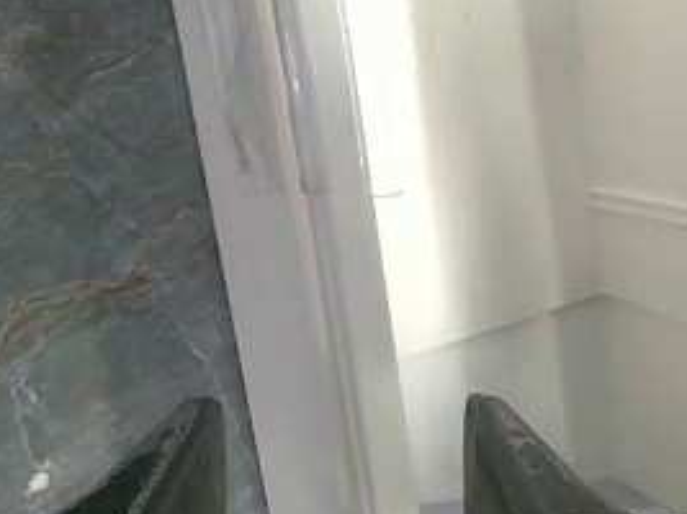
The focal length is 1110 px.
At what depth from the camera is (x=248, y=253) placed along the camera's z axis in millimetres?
185

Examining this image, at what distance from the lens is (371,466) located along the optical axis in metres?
0.15

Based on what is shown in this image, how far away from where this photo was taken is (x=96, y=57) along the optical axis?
0.19 meters

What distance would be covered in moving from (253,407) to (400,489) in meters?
0.06

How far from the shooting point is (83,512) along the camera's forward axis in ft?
0.33

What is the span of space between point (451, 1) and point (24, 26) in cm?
8.2

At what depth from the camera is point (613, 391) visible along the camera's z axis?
24.9 centimetres

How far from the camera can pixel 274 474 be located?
0.684 ft

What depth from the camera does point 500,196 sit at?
9.14 inches

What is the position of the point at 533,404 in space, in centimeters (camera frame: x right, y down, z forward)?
(4.2, 3.3, 24.5)

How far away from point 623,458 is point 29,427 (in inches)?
5.22

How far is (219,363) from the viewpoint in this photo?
0.21 metres

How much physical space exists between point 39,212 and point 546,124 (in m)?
0.11

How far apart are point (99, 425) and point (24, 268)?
3.2 cm

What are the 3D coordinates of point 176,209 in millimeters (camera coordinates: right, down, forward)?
(-30, -8, 202)

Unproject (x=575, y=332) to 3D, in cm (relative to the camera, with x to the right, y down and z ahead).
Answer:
(5.1, 1.7, 24.6)

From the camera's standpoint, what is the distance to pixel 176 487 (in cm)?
10.8
